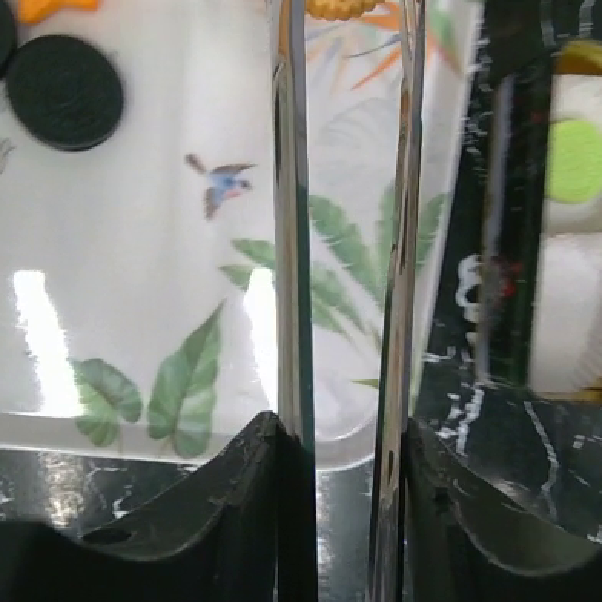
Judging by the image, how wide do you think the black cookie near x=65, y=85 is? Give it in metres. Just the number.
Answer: 0.043
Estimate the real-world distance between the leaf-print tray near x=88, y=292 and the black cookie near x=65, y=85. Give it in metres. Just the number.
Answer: 0.087
